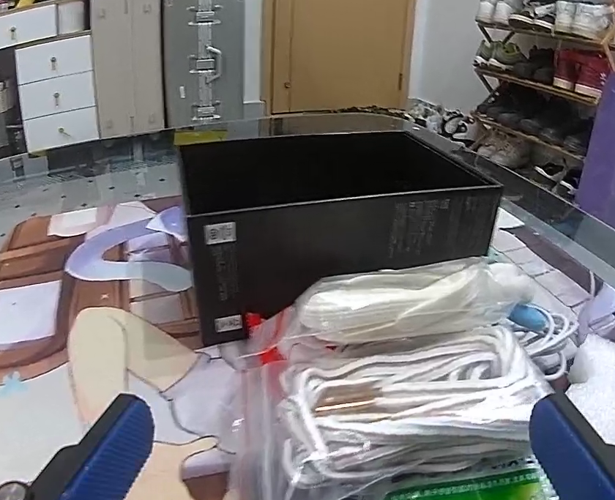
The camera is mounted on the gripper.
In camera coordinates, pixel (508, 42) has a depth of 1.69m.
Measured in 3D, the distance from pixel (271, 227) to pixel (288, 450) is 0.11m.
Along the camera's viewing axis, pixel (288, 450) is 0.13m out.
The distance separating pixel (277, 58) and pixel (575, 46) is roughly 1.62m.
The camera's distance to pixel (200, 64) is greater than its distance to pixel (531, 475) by 1.65m.
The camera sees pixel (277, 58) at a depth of 2.40m.
